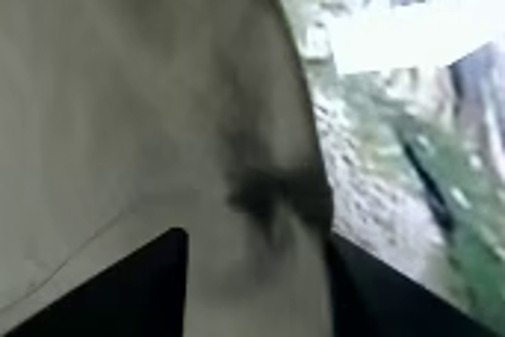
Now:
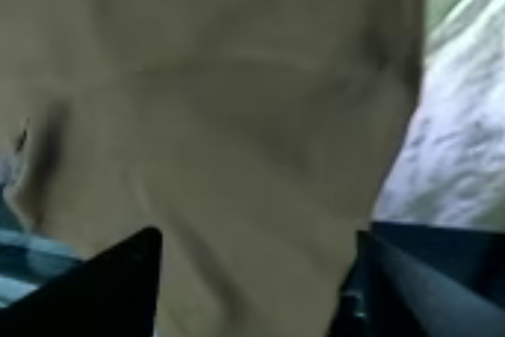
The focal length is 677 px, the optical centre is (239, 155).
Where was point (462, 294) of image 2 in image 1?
on the gripper
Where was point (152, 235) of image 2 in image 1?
on the gripper
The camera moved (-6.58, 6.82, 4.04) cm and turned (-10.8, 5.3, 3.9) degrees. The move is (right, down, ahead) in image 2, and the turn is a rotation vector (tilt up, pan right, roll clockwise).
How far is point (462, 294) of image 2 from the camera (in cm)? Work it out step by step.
Same point in image 1: it moves with the camera, so can't triangulate
Estimated depth ~ 15.1 cm
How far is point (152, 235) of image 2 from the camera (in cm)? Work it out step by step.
Same point in image 1: it moves with the camera, so can't triangulate
Estimated depth ~ 18.7 cm
